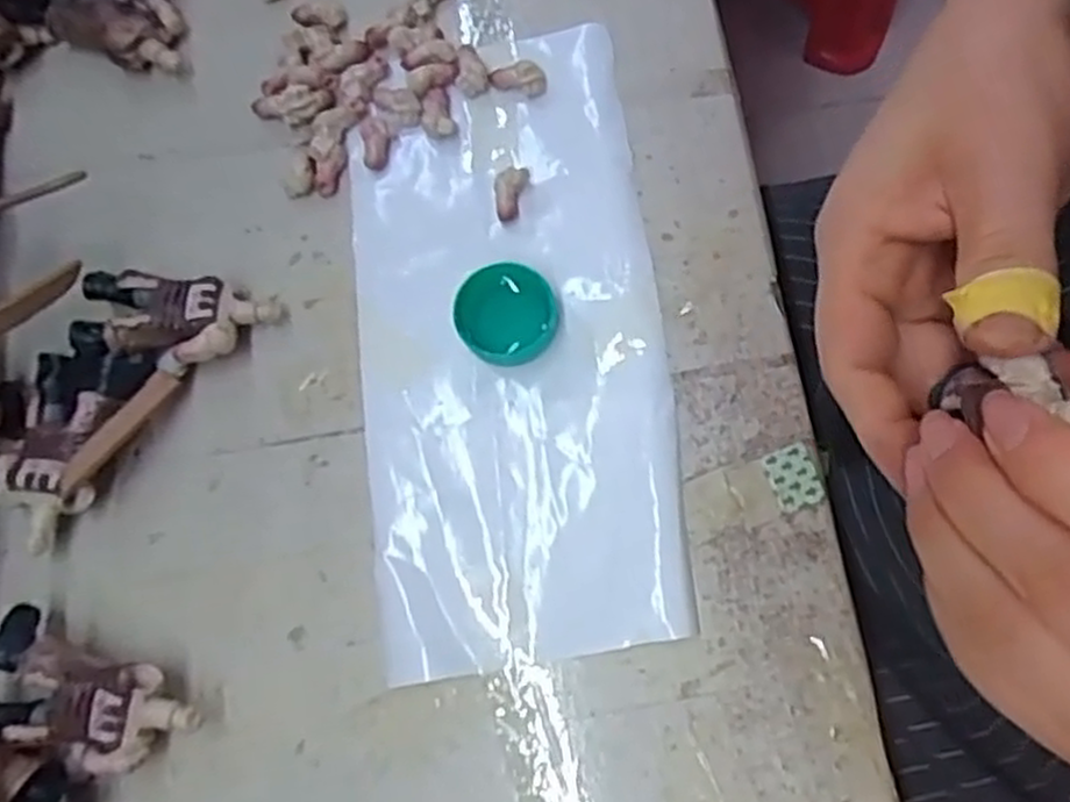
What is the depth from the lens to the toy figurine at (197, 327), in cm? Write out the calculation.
Edge pixels: (83, 294), (288, 311)
Real size across the line of sight ≈ 6.6 cm
Apparent size = sqrt((288 - 83)^2 + (311 - 294)^2) = 206 px
Focal length ≈ 870 px
Depth = focal length * real size / apparent size = 870 * 6.6 / 206 = 27.9 cm
